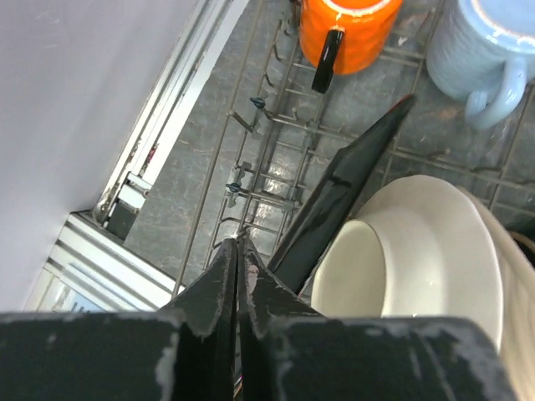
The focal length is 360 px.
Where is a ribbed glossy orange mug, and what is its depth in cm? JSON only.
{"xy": [346, 25], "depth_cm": 29.6}
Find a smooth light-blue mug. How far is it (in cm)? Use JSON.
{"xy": [501, 39], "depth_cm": 26.9}
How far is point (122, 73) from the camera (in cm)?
43.1
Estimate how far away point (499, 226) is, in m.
0.24
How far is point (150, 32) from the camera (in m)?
0.43
